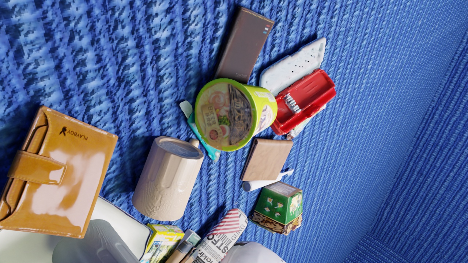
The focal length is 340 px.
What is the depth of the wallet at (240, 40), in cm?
55.0
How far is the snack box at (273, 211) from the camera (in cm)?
90.6
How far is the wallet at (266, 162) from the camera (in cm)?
77.3
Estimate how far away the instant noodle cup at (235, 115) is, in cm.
55.8
